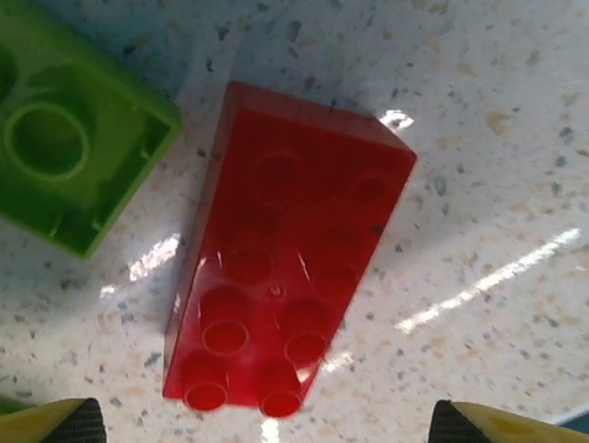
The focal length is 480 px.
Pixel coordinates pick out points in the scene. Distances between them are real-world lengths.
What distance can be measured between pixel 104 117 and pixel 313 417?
0.102 metres

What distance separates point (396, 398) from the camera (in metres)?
0.140

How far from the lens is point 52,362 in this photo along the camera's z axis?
4.39 inches

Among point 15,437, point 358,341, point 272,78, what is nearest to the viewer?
point 15,437

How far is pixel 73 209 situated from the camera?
0.085 m

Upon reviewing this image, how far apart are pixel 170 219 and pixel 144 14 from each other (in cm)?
3.9

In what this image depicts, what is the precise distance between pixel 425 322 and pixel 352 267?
50mm

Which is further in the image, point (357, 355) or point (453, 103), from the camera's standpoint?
point (357, 355)

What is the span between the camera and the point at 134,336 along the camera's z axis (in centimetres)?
11.2

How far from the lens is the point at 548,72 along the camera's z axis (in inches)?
3.95

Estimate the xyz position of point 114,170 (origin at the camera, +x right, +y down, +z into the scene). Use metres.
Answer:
(-0.031, -0.009, 0.082)

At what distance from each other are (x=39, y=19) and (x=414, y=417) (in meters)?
0.139

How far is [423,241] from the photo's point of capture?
11.5 centimetres

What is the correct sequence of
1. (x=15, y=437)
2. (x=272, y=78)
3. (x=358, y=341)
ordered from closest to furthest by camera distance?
(x=15, y=437) → (x=272, y=78) → (x=358, y=341)

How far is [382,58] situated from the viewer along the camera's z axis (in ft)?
0.304

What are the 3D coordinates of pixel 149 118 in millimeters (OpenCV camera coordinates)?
(-24, -17, 78)

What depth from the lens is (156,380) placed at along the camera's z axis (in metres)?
0.120

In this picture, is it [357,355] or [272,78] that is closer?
[272,78]

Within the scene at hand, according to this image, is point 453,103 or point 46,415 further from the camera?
point 453,103

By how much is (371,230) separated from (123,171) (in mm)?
44

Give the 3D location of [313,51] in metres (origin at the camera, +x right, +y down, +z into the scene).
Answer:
(0.003, -0.031, 0.089)

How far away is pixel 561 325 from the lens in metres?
0.138

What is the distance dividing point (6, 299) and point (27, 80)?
2.05 inches
